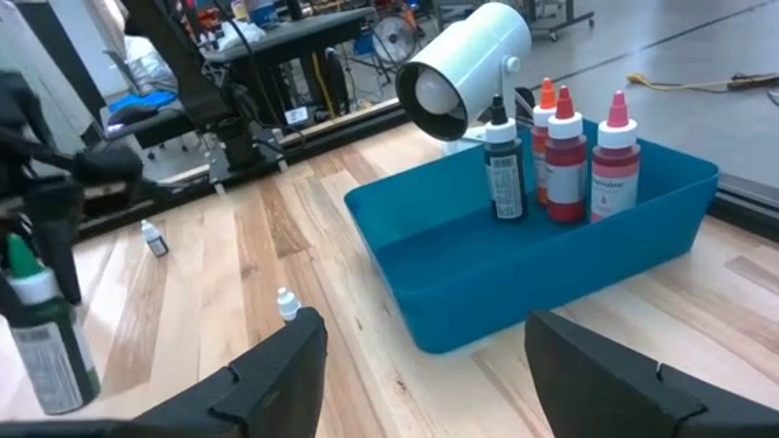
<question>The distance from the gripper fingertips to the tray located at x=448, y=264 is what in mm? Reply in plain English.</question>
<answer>The gap from the gripper tips to the tray is around 304 millimeters.</answer>
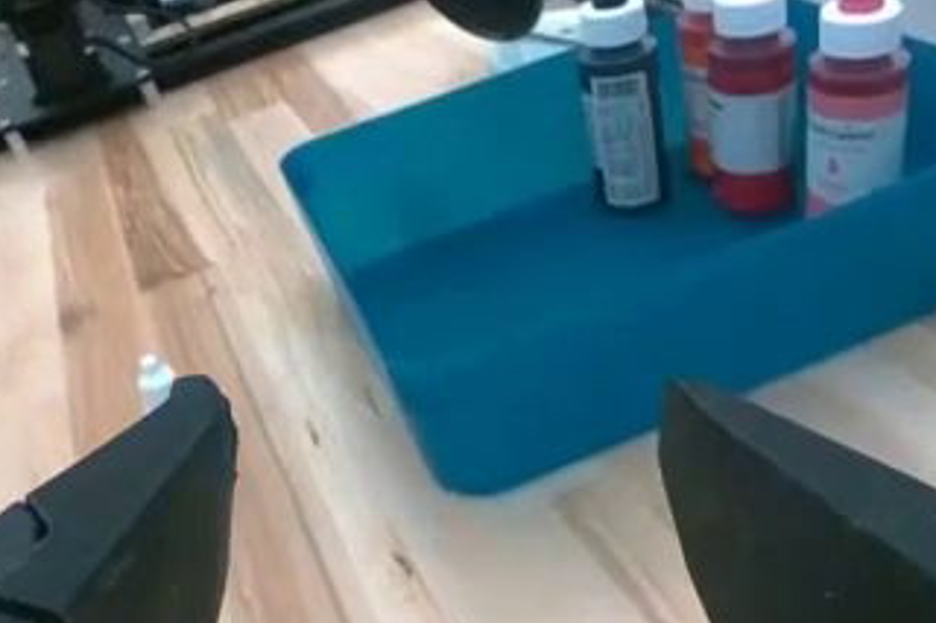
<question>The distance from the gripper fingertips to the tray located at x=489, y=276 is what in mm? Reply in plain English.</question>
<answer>The gap from the gripper tips to the tray is around 325 millimeters.</answer>
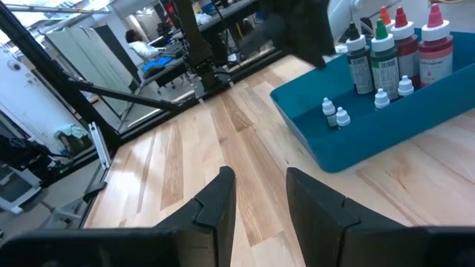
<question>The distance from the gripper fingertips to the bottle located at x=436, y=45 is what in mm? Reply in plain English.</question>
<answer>The gap from the gripper tips to the bottle located at x=436, y=45 is around 330 millimeters.</answer>
